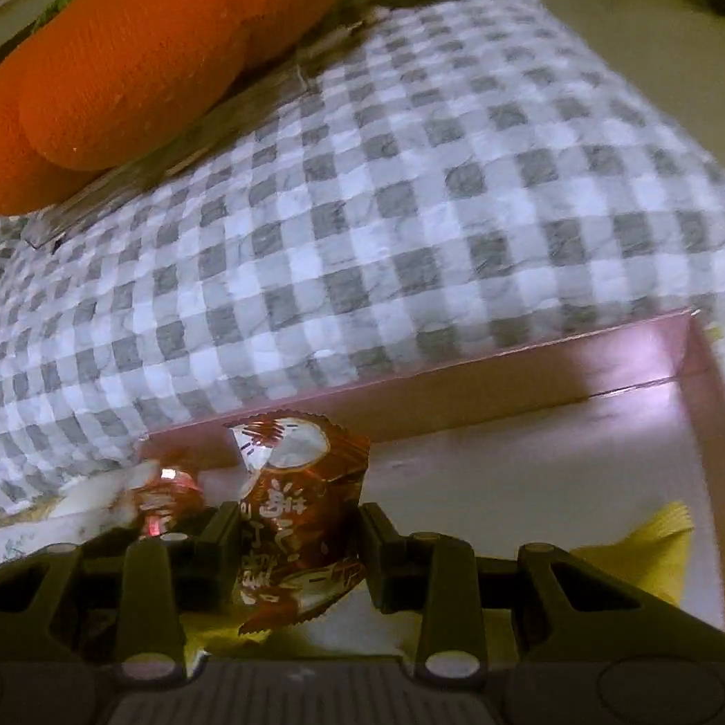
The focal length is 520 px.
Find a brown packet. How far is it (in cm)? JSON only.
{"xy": [305, 467], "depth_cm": 13.0}
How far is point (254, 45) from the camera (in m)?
0.240
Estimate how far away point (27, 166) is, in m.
0.270
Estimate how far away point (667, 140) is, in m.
0.168
